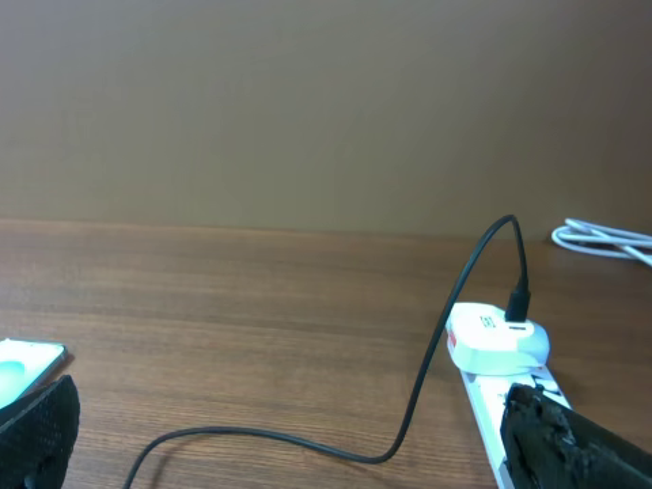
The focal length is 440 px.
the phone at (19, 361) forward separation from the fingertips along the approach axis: 8.7 in
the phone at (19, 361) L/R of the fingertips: Left
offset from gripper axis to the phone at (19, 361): 9.1 in to the left; 6.8 in down
